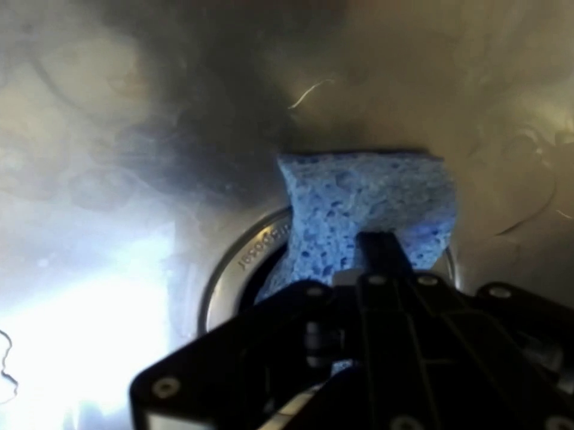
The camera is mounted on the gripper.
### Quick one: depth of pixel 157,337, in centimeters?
It's about 17.8 cm away.

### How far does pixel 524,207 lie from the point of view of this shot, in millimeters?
That's 191 mm.

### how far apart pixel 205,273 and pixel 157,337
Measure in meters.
0.034 m

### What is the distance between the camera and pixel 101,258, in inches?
Roughly 6.3 in from the viewpoint.

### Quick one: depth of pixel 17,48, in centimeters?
About 12.9 cm from the camera.

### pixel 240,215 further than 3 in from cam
yep

